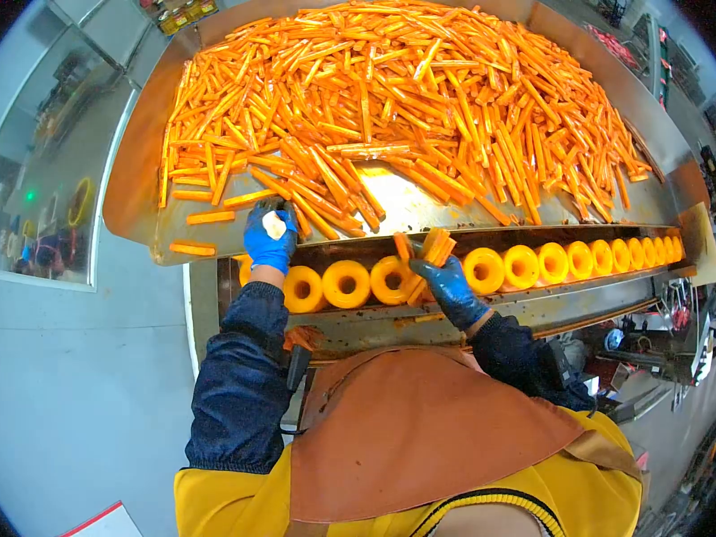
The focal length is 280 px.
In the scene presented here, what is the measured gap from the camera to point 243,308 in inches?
13.33

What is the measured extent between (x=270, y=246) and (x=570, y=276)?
62.0 centimetres

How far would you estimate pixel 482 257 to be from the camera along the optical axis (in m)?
0.486

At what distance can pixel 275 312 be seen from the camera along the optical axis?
1.170 ft

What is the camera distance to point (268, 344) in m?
0.318

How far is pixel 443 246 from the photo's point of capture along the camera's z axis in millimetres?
398

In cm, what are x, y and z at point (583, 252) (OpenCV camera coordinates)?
(50.8, -4.0, 46.7)

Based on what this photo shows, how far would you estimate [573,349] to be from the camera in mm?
1123

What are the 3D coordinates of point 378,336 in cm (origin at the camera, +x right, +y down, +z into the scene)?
(5.1, 16.8, 66.9)

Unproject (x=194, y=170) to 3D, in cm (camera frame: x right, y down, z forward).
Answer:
(-37.4, -22.9, 52.7)

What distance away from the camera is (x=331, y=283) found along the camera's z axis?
49.8cm

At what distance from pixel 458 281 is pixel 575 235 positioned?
0.652 metres

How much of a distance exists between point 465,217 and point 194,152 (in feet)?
2.003

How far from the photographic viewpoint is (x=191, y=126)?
1.726 ft

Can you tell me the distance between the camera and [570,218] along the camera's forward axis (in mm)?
447

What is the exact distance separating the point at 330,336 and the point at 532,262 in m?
0.497
